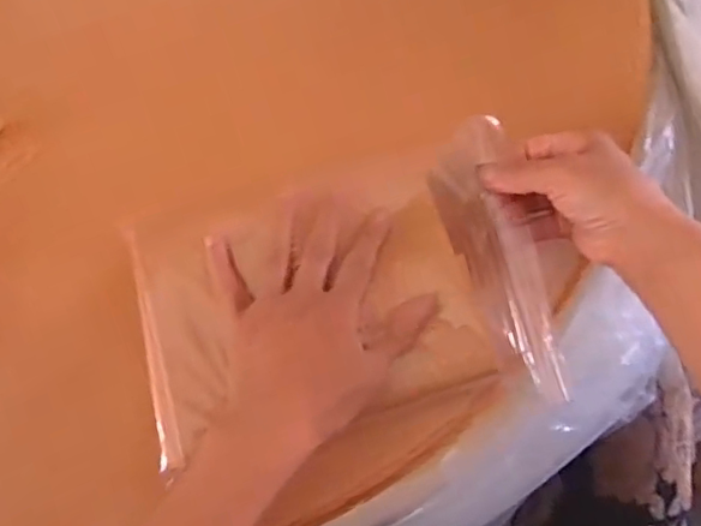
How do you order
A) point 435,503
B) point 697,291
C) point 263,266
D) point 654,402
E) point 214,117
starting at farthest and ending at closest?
point 214,117 > point 654,402 > point 435,503 > point 263,266 > point 697,291

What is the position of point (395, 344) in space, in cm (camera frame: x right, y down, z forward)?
(2.6, 4.7, 41.2)

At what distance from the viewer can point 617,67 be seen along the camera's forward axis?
1.790 feet

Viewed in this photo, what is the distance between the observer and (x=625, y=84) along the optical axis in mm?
536

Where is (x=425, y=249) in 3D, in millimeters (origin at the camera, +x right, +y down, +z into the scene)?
(46, -8, 432)

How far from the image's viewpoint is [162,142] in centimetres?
58.3

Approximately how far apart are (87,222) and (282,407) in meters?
0.24

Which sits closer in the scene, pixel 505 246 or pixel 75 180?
pixel 505 246

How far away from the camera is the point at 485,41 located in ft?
2.04

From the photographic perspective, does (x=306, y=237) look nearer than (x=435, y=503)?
Yes

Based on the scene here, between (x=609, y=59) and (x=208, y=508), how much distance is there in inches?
17.37

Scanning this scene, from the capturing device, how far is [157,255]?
43.6 cm

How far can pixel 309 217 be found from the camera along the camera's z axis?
439 millimetres

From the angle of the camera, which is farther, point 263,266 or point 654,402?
point 654,402

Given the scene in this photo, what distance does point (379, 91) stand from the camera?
633 mm

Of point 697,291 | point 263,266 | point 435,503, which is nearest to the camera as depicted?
point 697,291

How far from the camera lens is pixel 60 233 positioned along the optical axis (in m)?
0.51

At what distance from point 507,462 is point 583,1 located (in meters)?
0.38

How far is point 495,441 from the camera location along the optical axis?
486 mm

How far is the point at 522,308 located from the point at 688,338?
0.307ft

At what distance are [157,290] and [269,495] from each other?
143 millimetres

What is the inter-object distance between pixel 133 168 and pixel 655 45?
415mm

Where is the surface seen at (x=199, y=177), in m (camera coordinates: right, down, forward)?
(-0.124, -0.071, 0.581)
